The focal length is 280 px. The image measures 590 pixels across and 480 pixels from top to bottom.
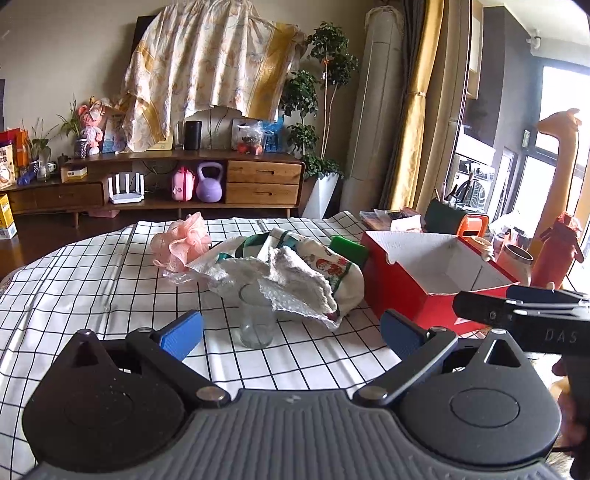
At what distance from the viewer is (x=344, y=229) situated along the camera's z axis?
782 millimetres

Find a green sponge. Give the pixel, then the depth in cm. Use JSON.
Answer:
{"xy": [348, 247], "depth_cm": 47.7}

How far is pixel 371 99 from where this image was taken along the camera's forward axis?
169.5 centimetres

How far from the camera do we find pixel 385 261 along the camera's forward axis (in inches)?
17.19

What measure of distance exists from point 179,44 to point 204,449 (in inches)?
80.34

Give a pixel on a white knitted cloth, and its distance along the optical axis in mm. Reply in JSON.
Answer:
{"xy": [295, 273], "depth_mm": 325}

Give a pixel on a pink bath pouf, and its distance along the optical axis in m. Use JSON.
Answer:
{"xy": [184, 239], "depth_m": 0.459}

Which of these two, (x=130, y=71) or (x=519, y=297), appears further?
(x=130, y=71)

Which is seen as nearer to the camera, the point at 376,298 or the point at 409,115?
the point at 376,298

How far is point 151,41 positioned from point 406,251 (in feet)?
6.35

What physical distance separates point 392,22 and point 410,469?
2.21m

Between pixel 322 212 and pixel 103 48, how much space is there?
6.982ft

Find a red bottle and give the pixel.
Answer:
(556, 250)

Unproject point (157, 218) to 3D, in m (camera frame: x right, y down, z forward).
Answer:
(-0.936, -0.190, 1.761)

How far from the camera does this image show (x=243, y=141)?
1.73 metres

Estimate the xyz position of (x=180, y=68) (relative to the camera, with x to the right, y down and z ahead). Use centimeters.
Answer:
(-74.7, -118.0, 145.8)

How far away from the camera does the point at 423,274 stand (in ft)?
1.95

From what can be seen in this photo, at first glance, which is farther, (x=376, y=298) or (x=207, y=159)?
(x=207, y=159)

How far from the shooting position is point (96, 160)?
139.8cm

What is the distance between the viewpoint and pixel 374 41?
1.51 meters

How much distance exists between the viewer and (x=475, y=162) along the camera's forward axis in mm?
1860

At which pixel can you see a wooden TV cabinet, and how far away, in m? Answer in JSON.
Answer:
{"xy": [261, 183], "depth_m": 1.785}

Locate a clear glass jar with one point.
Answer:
[254, 317]
